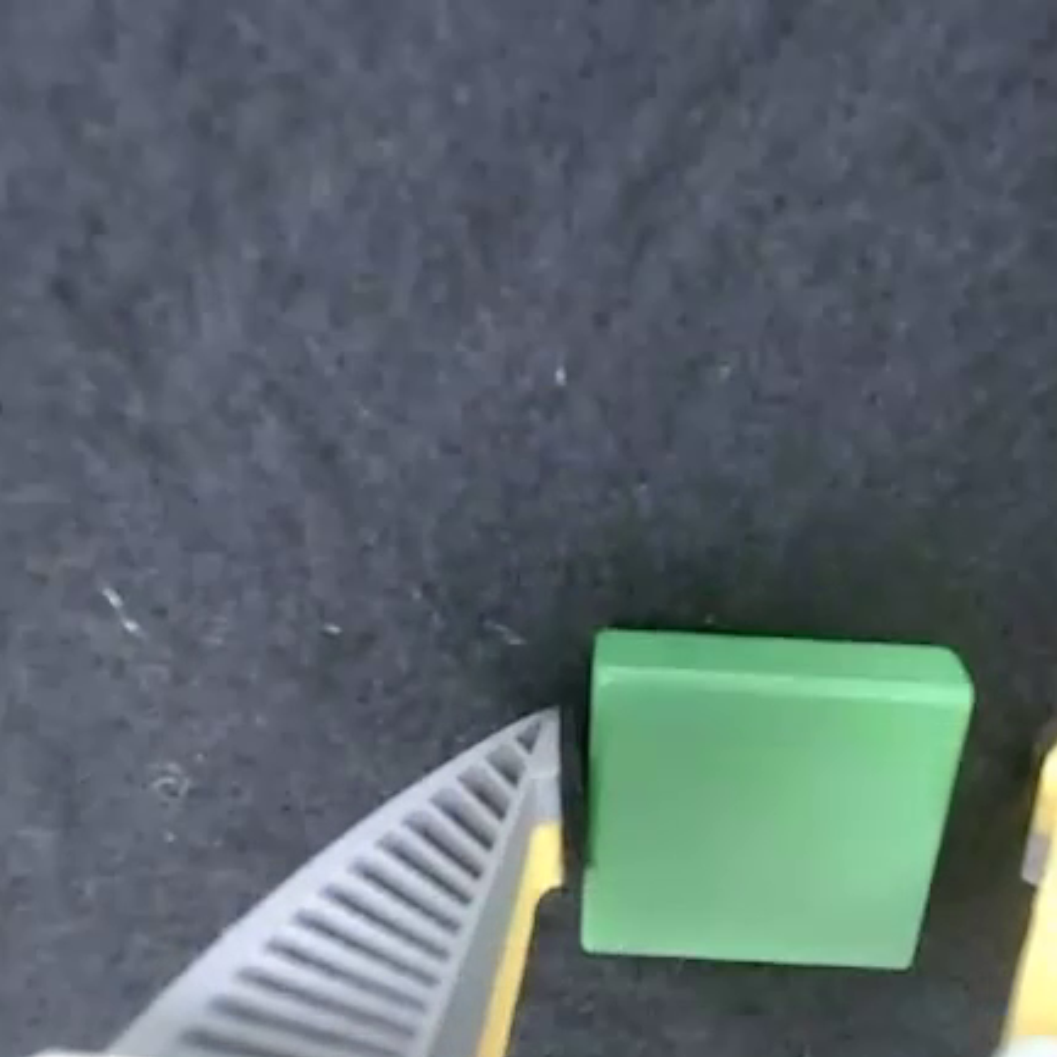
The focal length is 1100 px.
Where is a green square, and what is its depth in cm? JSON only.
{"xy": [772, 775], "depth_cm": 11.3}
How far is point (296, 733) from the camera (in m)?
0.120
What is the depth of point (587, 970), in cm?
13.5
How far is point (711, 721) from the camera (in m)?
0.111
